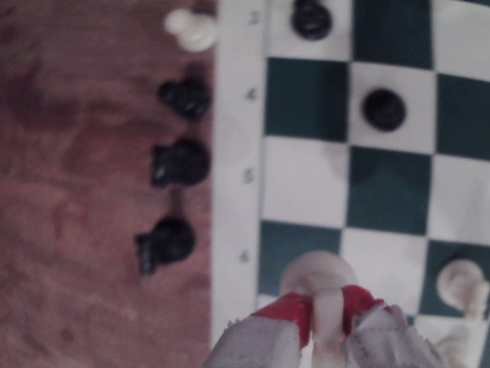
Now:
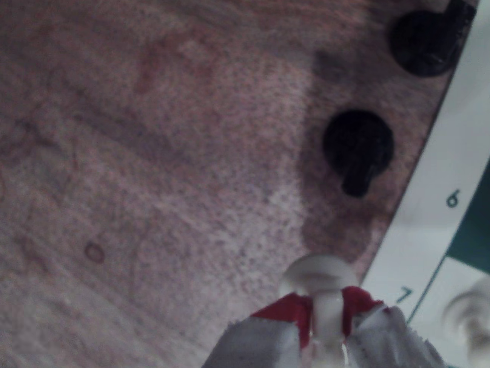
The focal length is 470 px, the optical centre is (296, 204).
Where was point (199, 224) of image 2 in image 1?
[111, 307]
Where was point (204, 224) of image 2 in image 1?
[115, 306]
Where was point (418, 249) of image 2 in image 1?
[235, 294]
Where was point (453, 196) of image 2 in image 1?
[244, 254]
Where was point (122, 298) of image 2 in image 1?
[89, 360]
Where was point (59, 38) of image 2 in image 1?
[9, 213]
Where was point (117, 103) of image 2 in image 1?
[50, 247]
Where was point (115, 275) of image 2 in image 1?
[82, 347]
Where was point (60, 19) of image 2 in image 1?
[5, 202]
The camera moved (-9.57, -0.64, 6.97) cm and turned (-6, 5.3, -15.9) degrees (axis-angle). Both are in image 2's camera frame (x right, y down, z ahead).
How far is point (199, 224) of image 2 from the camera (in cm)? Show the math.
In image 1: (111, 307)
Lens distortion: too large to triangulate
Estimated depth ≈ 15.0 cm
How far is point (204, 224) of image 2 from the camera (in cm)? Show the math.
In image 1: (115, 306)
Lens distortion: too large to triangulate
Estimated depth ≈ 15.0 cm
